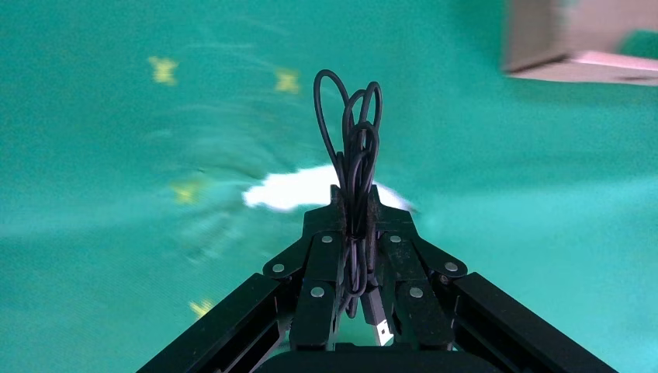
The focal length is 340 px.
How much is the distance from point (x=88, y=25) to point (x=562, y=175)?
Options: 0.31 m | 0.08 m | 0.16 m
Answer:
0.31 m
Depth of point (x=47, y=214) from the viewer?
Options: 0.18 m | 0.10 m
Answer:
0.18 m
From the camera's point of view, is point (x=240, y=134) more than 0.4 m away?
Options: Yes | No
Answer:
No
How much distance separates the camera from point (x=562, y=175)?
Options: 1.10 m | 2.32 m | 0.52 m | 0.25 m
Answer:
0.25 m
Which is closest to the camera between point (x=515, y=346) and point (x=463, y=162)?
Options: point (x=463, y=162) | point (x=515, y=346)
Answer:
point (x=515, y=346)
am i right that point (x=88, y=25) is further from camera than point (x=548, y=130)
Options: Yes | No
Answer:
No
What's the distance between point (x=515, y=346) and point (x=47, y=214)?
Options: 0.31 m | 0.22 m
Answer:
0.22 m
